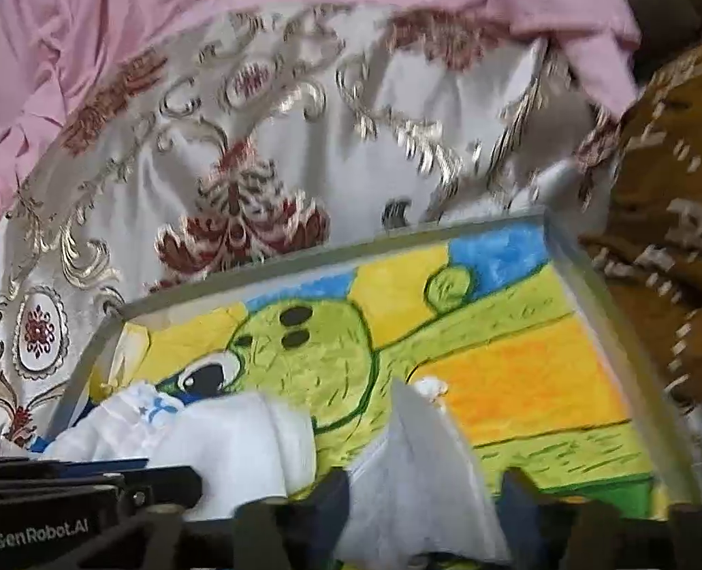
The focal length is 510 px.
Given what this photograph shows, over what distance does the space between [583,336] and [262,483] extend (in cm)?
18.9

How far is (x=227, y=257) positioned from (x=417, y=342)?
0.620ft

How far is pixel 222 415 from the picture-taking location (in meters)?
0.231

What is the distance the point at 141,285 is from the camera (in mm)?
402

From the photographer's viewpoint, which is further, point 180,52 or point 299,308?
point 180,52

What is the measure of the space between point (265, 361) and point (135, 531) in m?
0.247

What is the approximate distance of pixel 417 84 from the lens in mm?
399

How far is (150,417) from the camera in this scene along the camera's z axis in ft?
0.856

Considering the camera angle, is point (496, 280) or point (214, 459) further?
point (496, 280)

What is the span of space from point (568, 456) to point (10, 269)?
50.8 cm

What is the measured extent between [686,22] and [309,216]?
1.340 feet

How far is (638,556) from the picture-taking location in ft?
0.236

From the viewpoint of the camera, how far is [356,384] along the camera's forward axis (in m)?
0.289

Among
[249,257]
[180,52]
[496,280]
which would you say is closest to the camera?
[496,280]

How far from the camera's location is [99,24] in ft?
2.425

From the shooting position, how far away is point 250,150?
405 mm

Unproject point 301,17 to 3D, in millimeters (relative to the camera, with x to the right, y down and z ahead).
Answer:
(-61, -286, 485)

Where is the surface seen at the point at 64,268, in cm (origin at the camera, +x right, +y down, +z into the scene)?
(-26.1, -2.3, 40.7)

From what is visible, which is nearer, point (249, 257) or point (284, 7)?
point (249, 257)

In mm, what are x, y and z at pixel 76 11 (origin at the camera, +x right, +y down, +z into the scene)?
(-515, -512, 726)

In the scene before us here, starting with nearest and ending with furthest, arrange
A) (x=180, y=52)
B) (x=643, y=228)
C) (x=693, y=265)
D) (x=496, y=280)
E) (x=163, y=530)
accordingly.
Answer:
(x=163, y=530) < (x=693, y=265) < (x=643, y=228) < (x=496, y=280) < (x=180, y=52)

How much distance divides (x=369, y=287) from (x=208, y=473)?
0.180 metres

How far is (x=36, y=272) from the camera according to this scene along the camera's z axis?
16.15 inches
